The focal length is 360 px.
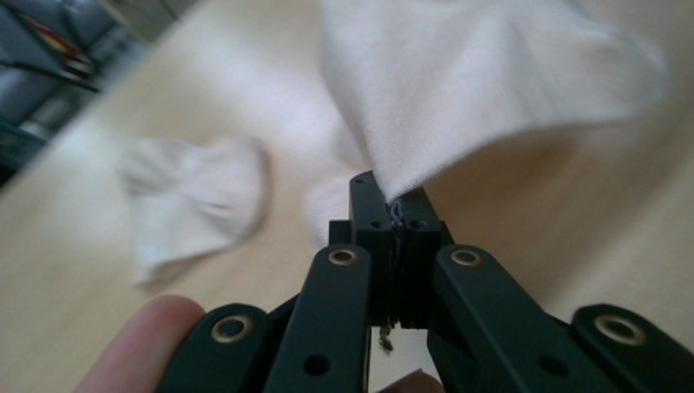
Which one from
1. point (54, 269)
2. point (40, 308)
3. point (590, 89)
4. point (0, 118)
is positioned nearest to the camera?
point (590, 89)

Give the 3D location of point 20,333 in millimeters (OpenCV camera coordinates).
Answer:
(-227, 95, 245)

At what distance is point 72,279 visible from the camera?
253 millimetres

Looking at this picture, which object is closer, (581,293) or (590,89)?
(590,89)

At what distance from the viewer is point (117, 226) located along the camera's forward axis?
0.263 meters

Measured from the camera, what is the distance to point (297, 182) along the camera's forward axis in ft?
0.652

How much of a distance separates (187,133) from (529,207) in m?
0.259

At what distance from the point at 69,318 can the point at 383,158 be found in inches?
9.85

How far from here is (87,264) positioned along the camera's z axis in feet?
0.833

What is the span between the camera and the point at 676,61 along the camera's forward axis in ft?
0.449

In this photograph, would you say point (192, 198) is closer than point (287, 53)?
Yes

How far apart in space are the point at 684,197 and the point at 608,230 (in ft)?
0.079

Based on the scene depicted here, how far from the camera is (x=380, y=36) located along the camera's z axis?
10.2cm

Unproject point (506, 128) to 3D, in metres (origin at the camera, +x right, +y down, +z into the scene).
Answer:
(0.036, -0.015, 0.079)

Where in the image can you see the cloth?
[483,81]

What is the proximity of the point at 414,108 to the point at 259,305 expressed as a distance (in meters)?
0.119

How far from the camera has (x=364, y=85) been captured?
0.098 meters

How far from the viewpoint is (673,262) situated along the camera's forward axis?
0.105 metres
